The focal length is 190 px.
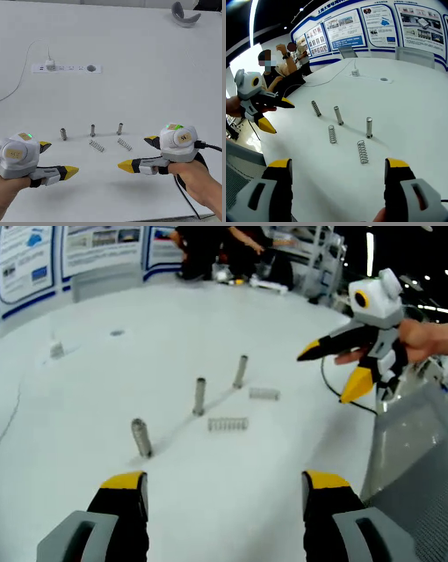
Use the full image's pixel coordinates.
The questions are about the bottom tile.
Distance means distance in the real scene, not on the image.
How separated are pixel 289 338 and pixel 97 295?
946 millimetres

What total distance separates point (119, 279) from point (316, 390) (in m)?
1.06

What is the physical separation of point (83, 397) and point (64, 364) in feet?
0.47

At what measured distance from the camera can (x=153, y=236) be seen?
4.799 feet

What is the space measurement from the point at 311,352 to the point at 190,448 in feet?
0.75

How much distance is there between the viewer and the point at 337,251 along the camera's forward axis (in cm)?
209.3

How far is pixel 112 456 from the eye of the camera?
0.607 ft

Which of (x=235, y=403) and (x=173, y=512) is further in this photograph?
(x=235, y=403)

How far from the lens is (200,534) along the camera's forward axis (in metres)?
0.14

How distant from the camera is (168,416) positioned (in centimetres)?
24.5

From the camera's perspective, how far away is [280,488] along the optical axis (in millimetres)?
189

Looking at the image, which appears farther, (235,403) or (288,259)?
(288,259)

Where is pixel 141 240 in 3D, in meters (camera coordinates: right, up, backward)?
(-0.922, 1.692, -1.389)

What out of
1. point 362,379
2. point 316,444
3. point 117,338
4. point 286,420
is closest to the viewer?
point 362,379

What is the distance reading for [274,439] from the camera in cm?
24.3

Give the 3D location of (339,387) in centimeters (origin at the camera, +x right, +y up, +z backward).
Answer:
(26.2, 1.1, -36.5)

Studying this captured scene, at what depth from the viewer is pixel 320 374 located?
39.4 cm
